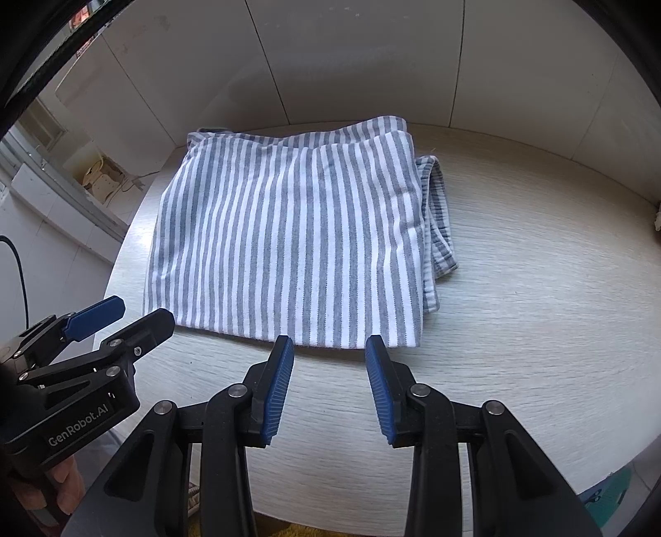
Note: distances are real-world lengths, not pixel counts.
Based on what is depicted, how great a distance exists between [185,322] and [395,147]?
220 millimetres

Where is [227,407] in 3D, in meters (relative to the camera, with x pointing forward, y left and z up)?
(0.066, 0.032, -0.041)

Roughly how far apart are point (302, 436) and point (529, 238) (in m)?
0.247

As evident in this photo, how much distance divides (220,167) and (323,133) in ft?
0.343

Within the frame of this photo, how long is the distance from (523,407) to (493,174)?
219mm

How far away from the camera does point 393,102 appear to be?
23.3 centimetres

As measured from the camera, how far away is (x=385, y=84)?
8.33 inches

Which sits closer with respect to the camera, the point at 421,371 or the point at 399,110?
the point at 421,371

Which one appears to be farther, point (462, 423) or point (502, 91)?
point (502, 91)

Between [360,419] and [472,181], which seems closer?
[360,419]

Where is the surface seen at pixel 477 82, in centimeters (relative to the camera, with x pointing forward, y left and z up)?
(17.9, -15.6, 20.6)

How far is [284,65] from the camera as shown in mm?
201

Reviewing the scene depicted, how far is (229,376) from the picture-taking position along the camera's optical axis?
176 mm

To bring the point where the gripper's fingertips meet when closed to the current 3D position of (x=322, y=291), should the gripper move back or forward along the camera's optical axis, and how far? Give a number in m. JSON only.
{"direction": "forward", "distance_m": 0.038}

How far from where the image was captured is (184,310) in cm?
19.0

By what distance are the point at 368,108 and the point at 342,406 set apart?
297 mm

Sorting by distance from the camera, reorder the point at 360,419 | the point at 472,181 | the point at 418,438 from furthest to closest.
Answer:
the point at 472,181 > the point at 360,419 > the point at 418,438

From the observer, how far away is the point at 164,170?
0.984 ft

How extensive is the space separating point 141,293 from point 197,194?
0.127 metres

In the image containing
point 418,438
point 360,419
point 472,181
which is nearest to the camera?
point 418,438

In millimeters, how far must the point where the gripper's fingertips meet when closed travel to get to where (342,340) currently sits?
24

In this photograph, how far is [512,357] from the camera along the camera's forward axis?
0.474 ft

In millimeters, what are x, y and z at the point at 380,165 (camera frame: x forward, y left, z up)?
(173, -36, 80)

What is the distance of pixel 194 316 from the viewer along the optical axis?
189 millimetres

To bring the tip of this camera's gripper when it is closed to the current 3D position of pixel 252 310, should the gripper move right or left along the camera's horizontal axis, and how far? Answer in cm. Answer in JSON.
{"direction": "left", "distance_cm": 5.9}

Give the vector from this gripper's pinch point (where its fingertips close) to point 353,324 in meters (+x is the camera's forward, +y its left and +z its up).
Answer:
(0.024, -0.012, 0.006)

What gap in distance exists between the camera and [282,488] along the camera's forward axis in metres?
0.134
